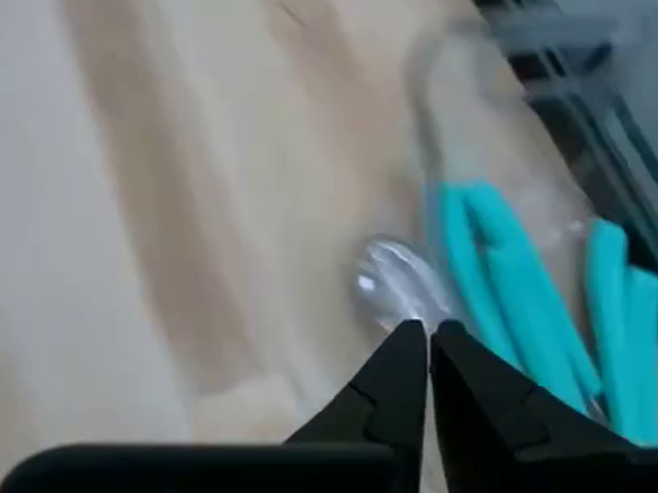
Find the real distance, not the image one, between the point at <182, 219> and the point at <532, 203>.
Just about 17.0 cm.

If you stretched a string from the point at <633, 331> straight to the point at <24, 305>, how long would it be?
Somewhere around 24.6 cm.

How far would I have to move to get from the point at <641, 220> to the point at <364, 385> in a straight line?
Around 24.4 cm, point to point.

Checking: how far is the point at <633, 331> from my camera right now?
Its depth is about 22.4 cm.

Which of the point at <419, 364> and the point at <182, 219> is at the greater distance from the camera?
The point at <182, 219> is deeper.

